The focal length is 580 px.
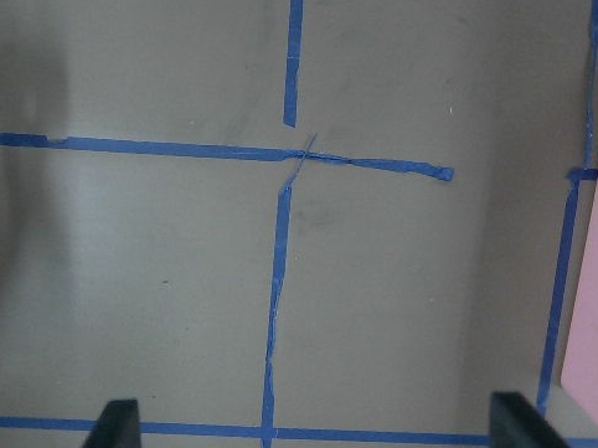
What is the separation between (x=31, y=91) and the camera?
0.428m

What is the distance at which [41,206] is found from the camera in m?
0.446

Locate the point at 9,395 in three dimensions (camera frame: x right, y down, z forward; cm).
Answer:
(-24.1, 14.3, 47.2)

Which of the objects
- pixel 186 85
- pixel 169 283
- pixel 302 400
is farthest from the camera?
pixel 302 400

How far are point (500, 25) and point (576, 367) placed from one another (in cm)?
28.4

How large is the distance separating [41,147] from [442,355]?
1.213 ft

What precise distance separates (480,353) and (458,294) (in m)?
0.056

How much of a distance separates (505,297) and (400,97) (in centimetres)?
19.0

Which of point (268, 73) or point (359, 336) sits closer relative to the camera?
point (268, 73)

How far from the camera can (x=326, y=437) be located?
0.506 metres

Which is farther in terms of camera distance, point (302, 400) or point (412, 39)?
point (302, 400)

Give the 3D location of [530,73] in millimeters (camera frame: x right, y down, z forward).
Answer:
(182, -119, 461)

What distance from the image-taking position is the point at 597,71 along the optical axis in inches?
18.31

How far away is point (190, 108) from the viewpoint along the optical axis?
442 mm

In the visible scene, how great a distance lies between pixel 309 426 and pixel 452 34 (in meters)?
0.343

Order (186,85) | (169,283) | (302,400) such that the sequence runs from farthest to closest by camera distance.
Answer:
(302,400), (169,283), (186,85)

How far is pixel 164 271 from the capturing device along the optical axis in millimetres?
465

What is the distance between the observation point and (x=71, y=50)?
0.425 m

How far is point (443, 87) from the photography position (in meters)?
0.457

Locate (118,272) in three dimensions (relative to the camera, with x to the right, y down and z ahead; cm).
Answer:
(-14.6, 3.9, 46.1)

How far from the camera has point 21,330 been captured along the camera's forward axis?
0.463 meters

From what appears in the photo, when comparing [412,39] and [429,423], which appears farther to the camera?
[429,423]

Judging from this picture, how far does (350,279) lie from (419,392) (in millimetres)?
118
